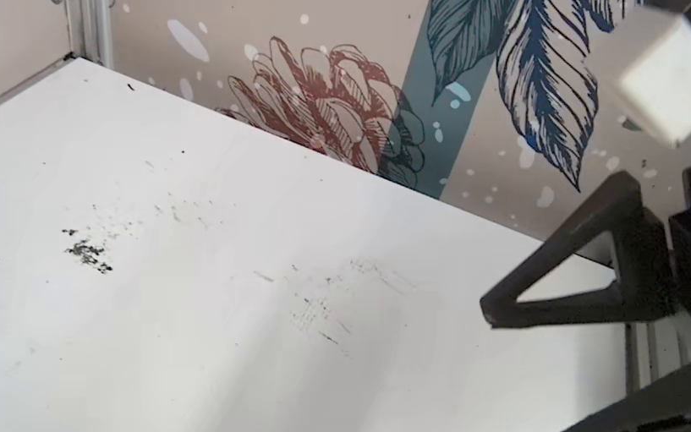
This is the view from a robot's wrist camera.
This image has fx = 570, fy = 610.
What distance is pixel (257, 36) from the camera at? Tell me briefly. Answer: Depth: 0.721 metres.
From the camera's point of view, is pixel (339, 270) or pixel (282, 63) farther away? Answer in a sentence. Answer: That's pixel (282, 63).
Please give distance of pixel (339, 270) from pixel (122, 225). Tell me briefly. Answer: Somewhere around 0.213 metres.
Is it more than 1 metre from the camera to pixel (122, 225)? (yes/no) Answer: no
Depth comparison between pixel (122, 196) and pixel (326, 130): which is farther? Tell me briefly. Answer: Probably pixel (326, 130).
